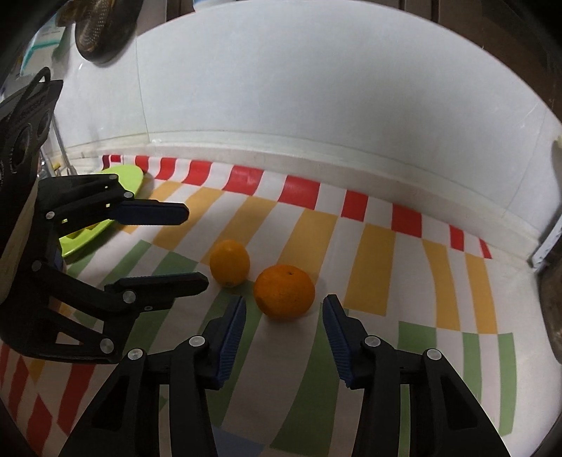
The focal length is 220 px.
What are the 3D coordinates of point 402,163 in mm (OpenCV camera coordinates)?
(141, -94, 219)

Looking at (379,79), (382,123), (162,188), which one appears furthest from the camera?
(162,188)

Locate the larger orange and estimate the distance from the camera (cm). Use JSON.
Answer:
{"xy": [284, 291], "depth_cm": 12.8}

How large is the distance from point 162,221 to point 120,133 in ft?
1.14

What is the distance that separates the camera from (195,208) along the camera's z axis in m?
0.23

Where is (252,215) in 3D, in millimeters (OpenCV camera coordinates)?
(-35, -28, 230)

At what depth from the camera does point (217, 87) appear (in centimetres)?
21.3

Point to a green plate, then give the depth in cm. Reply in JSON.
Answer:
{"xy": [129, 175], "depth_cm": 26.6}

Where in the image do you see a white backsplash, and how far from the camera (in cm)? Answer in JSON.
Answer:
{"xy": [316, 105], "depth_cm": 20.5}

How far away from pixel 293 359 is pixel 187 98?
32.6 cm

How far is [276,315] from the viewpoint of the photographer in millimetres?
133

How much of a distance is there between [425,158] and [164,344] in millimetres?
317

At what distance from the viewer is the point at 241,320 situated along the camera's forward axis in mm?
104

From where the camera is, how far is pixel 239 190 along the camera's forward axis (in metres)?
0.26

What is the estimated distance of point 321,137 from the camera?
9.12 inches

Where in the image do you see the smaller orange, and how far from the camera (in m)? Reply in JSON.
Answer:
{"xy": [229, 263], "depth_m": 0.155}

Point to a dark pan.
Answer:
(102, 27)

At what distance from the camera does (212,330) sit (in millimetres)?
85

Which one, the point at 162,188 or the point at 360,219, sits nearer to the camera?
the point at 360,219

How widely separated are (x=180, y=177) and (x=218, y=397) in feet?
0.93

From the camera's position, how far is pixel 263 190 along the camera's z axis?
0.847 feet

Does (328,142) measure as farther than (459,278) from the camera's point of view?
Yes
